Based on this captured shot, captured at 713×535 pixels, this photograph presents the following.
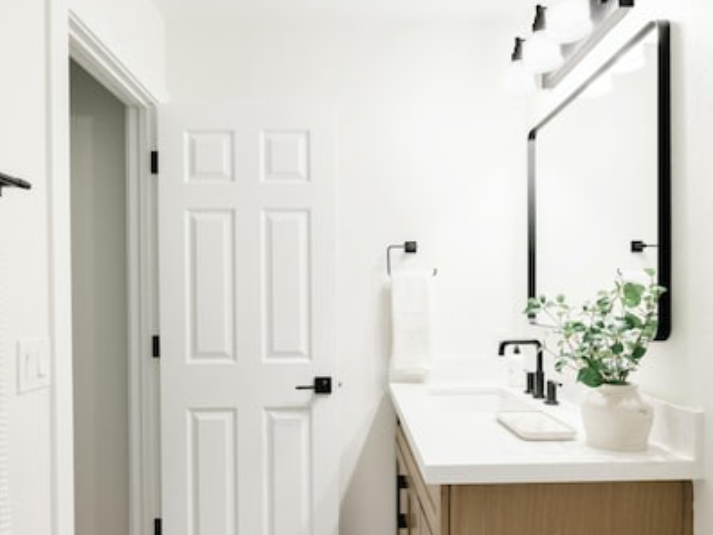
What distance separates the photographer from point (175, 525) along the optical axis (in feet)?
7.20

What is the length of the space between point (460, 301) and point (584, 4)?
1.18m

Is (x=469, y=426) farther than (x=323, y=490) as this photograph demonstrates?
No

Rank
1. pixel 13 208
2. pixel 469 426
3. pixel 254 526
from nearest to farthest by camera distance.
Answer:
pixel 13 208 < pixel 469 426 < pixel 254 526

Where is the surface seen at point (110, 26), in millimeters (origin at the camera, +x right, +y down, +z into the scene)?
(-774, -754, 1847)

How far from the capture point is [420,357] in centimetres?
230

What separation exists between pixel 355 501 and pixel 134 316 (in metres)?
1.20

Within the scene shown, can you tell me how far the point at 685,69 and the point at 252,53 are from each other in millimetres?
1691

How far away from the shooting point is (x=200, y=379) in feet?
7.35

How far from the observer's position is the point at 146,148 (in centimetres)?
232

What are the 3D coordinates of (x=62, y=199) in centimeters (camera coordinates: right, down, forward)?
(-75, -17, 146)

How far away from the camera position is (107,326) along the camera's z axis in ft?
7.85

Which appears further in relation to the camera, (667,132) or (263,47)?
(263,47)

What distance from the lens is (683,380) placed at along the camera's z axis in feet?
4.23

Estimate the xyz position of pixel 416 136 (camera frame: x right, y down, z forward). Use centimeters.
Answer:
(25, -55, 245)

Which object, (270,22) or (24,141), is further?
(270,22)

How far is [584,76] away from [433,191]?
0.77 meters

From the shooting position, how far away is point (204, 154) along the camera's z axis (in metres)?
2.31

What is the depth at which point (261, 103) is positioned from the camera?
7.66 feet

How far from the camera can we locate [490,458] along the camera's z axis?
1.24 metres

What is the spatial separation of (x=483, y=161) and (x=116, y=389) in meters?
1.83

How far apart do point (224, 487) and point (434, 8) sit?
6.88 ft

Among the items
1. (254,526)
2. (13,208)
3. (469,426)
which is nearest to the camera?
(13,208)
